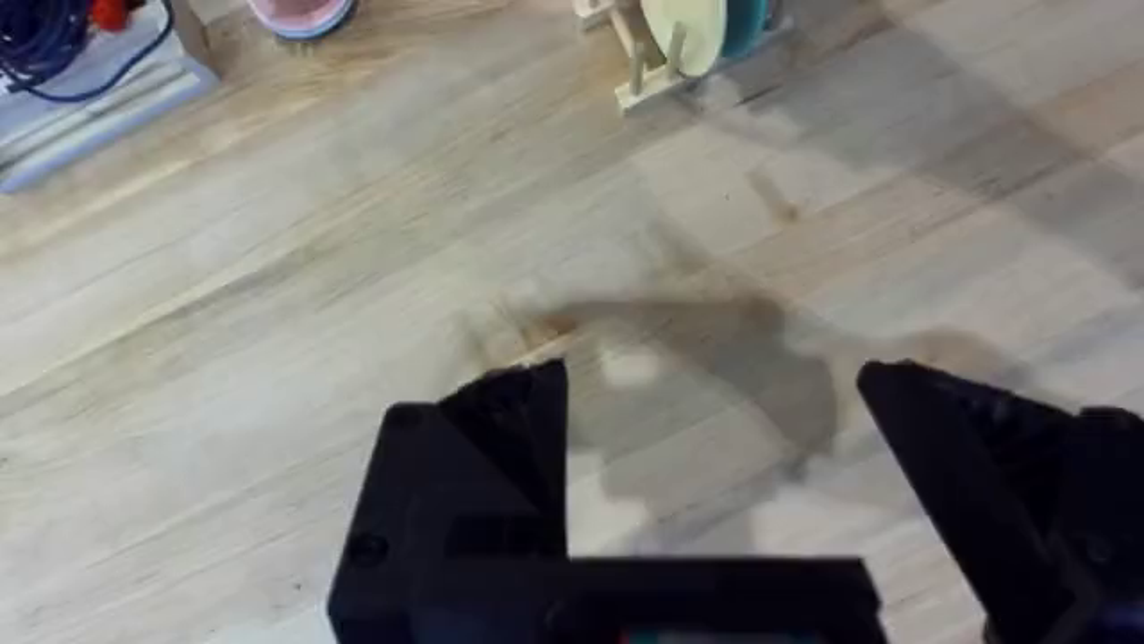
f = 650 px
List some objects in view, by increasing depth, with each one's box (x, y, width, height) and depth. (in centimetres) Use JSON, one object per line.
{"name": "wooden dish rack", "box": [572, 0, 222, 114], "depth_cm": 43.6}
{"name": "white box", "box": [0, 0, 218, 193], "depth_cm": 46.6}

